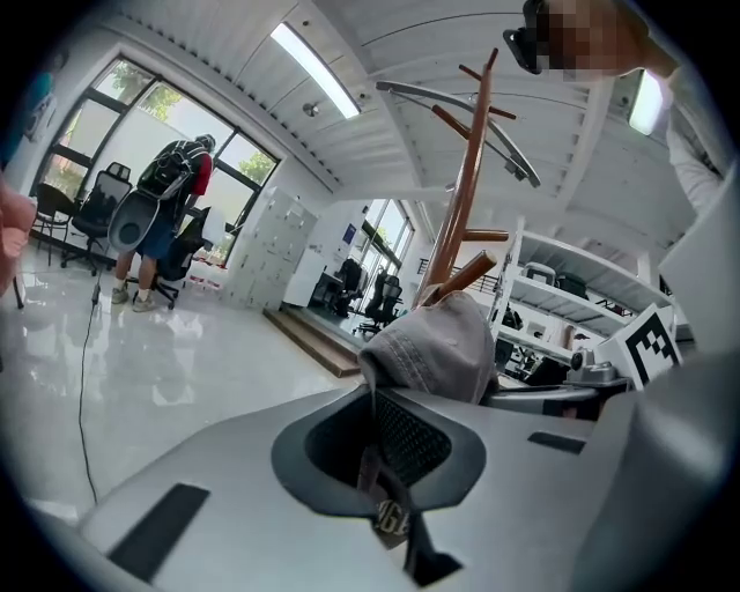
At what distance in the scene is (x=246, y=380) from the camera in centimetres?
98.9

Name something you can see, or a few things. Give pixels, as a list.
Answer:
- small metal buckle [392,524]
- narrow back strap [372,461]

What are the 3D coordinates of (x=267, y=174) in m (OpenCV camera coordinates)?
(-1.813, -2.187, 2.451)

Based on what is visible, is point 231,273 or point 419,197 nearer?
point 231,273

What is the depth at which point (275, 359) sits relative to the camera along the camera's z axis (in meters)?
1.458

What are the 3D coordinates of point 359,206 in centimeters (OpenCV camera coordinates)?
(-27.8, -228.6, 408.8)

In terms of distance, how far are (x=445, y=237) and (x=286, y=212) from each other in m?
2.813

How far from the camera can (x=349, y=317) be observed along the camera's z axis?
174.27 inches

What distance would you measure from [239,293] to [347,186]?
9.234 ft

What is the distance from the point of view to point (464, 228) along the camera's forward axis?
0.212 metres

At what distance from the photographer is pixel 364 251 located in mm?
5206

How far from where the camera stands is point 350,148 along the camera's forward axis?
2.225 meters

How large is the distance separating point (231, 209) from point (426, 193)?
3.108 meters

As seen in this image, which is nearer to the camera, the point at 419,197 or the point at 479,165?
the point at 479,165

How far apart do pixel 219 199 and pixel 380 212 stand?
4.363 metres

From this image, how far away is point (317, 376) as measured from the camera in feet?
4.885

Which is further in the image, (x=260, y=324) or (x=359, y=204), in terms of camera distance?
(x=359, y=204)

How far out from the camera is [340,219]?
3.758m
